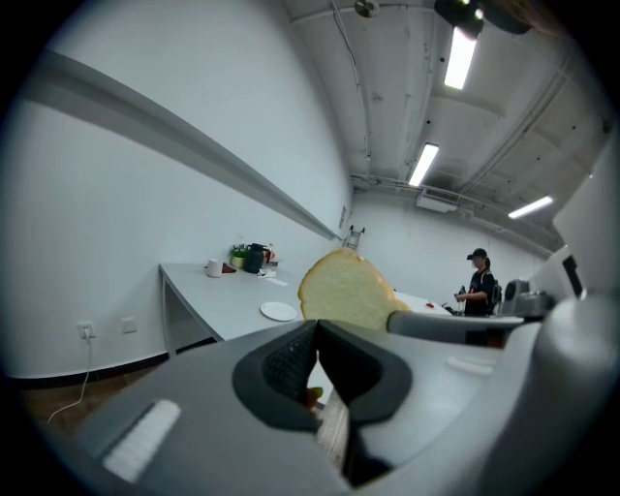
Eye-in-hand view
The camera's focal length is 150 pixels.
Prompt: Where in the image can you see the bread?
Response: (344, 291)

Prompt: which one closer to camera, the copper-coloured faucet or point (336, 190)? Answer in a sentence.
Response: I can't tell, because I don't see any copper-coloured faucet.

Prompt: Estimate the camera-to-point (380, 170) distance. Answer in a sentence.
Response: Point (380, 170) appears at a camera distance of 2.86 m.

